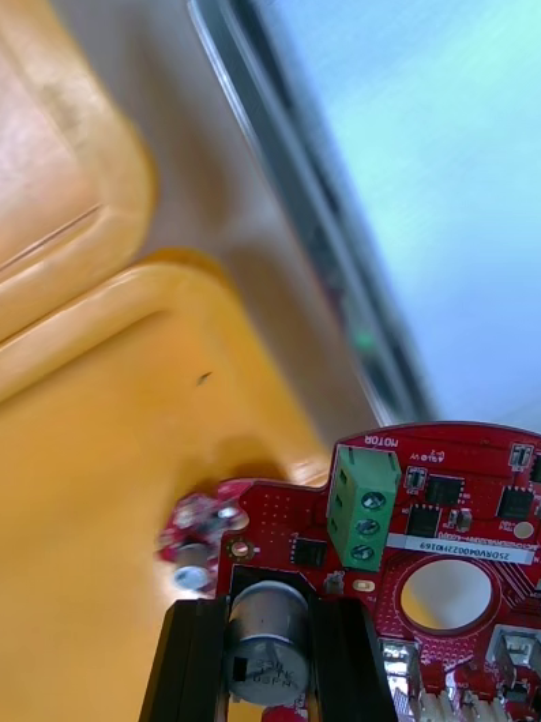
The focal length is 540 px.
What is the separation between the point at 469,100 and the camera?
0.20 m

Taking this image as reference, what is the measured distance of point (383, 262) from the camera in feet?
0.72

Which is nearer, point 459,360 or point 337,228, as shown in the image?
point 337,228

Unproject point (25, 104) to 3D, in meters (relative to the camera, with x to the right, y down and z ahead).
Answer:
(-0.090, -0.094, 0.195)

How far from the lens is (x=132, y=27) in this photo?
0.619 feet

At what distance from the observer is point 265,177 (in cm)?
21.0

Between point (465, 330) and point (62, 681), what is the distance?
0.29 meters

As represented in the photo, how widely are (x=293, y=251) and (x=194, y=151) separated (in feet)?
0.18

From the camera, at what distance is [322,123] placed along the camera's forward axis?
0.658 feet

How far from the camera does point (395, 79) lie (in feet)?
0.65

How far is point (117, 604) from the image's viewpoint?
28.4 centimetres

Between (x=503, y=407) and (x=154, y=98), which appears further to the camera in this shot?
(x=503, y=407)

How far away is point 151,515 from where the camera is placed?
10.41 inches

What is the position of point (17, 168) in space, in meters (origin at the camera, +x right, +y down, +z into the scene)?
(-0.097, -0.073, 0.203)

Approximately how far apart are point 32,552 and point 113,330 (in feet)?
0.43

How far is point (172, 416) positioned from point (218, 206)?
0.10m

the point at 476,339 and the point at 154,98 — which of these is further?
the point at 476,339
